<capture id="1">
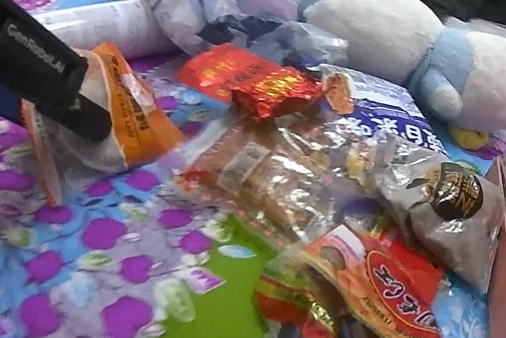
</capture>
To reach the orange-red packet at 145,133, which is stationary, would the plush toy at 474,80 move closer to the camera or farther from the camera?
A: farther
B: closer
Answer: B: closer
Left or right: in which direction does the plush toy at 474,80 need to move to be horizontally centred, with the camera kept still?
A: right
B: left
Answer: B: left
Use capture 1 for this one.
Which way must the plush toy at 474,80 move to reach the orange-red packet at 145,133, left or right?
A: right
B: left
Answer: B: left
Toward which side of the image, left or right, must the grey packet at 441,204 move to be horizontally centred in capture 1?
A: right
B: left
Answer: B: left
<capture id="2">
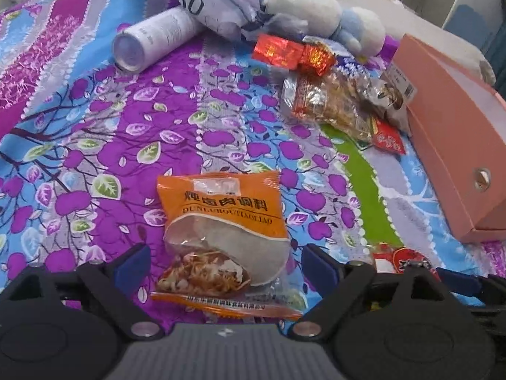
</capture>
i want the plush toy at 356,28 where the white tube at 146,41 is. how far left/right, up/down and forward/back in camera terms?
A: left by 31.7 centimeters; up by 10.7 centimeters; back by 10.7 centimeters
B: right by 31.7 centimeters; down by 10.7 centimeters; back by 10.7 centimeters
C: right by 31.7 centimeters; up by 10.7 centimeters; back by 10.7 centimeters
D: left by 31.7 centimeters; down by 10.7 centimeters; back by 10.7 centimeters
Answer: D: left by 31.7 centimeters; down by 10.7 centimeters; back by 10.7 centimeters
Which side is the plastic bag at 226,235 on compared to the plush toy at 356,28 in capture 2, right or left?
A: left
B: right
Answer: A: left
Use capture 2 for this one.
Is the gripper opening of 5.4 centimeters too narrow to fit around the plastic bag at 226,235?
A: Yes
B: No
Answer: A: Yes
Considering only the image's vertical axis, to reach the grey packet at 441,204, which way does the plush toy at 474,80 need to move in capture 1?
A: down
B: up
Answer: A: down
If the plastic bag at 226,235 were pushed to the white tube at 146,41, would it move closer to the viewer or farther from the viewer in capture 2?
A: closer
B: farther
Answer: B: farther
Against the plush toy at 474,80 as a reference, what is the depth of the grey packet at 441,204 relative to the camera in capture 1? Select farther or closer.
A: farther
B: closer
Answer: B: closer
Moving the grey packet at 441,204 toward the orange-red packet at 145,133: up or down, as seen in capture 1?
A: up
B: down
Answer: A: up
